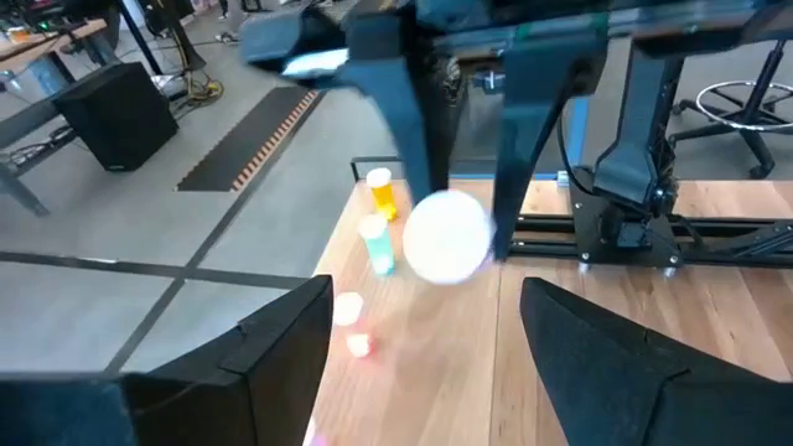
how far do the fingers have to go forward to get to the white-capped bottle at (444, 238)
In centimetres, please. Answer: Approx. 2.9 centimetres
